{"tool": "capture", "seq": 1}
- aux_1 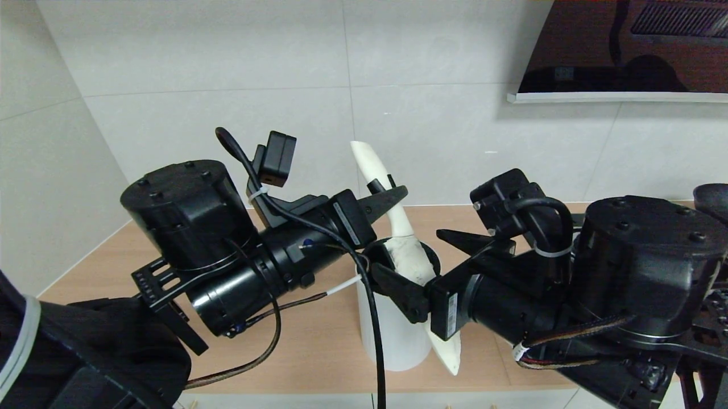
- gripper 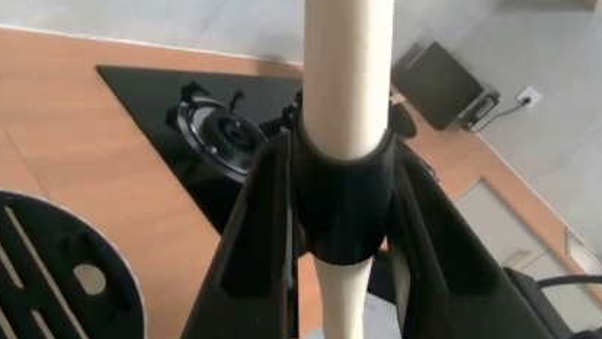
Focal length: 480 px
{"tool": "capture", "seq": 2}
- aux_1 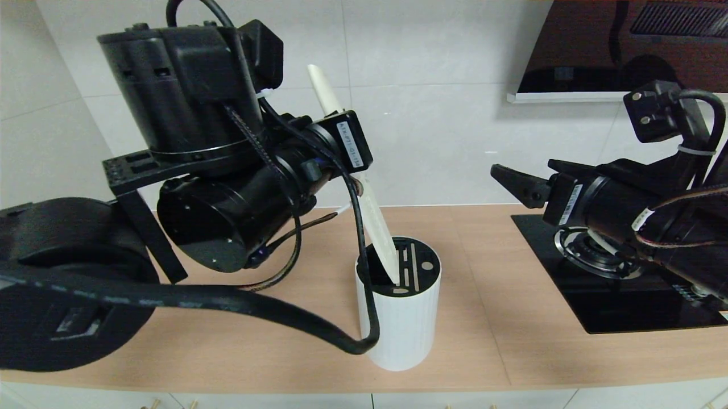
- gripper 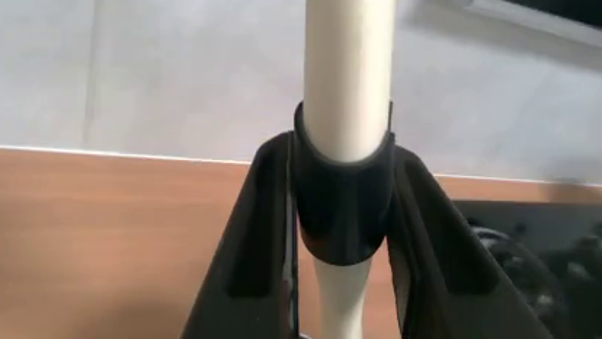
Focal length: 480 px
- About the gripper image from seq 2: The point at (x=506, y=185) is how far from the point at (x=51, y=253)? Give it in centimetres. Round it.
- The estimated distance from the point at (x=506, y=185) to the point at (x=51, y=253) is 84cm.
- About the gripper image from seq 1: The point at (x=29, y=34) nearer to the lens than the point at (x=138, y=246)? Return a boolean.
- False
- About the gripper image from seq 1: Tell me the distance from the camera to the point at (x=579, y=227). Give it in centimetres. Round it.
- The distance between the lens and the point at (x=579, y=227) is 160cm.
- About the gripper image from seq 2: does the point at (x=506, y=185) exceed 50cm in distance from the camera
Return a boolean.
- True
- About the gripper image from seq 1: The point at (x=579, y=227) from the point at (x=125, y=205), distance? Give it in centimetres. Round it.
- The distance from the point at (x=579, y=227) to the point at (x=125, y=205) is 156cm.
